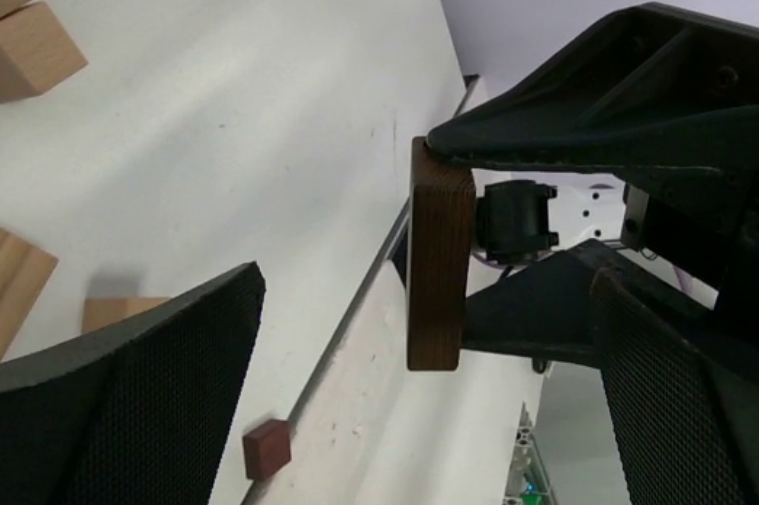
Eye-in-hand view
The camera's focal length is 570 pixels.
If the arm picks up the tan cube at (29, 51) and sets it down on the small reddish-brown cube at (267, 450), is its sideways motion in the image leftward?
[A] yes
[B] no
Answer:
B
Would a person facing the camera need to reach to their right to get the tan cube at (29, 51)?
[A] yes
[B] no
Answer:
A
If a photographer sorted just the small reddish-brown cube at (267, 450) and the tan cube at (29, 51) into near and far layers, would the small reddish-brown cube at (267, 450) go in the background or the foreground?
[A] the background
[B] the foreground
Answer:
A
